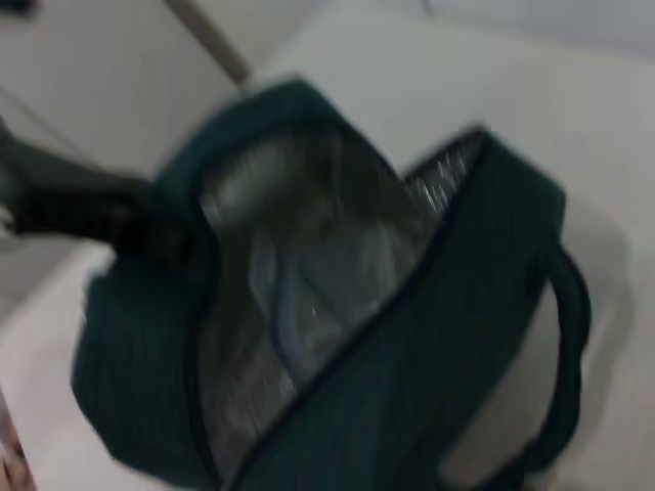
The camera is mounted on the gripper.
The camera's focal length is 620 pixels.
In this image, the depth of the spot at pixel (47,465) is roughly 59 cm.
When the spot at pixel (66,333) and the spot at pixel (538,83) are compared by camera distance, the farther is the spot at pixel (66,333).
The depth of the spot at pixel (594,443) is 34 cm.
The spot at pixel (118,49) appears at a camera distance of 125 cm.
